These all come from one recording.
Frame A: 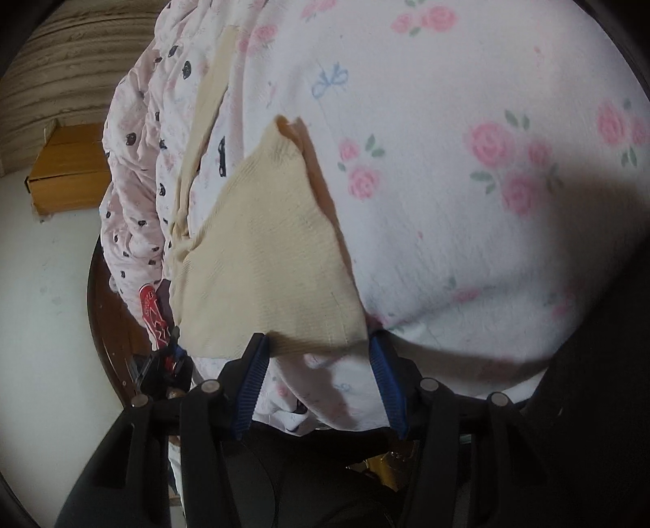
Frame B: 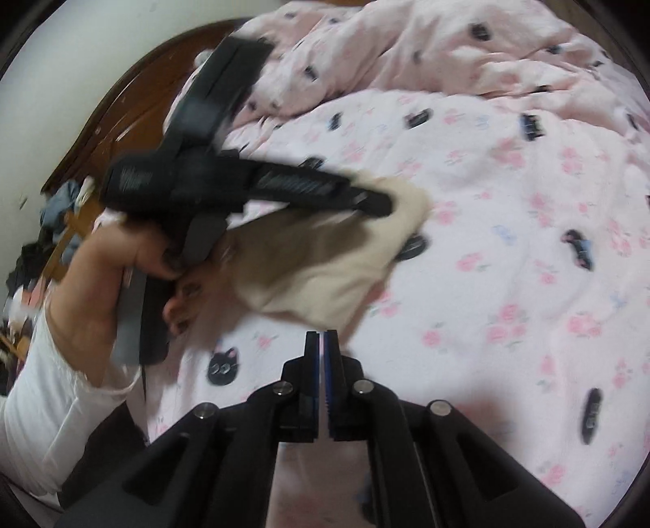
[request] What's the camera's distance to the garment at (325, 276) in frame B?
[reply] 149 mm
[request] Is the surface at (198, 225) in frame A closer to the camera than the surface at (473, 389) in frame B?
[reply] no
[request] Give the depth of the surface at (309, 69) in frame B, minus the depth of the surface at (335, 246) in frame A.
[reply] 244 mm
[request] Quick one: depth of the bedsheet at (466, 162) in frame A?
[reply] 53 mm
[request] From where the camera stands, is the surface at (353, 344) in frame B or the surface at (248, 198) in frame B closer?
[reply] the surface at (248, 198) in frame B
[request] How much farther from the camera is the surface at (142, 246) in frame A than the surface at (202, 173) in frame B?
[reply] 608 mm
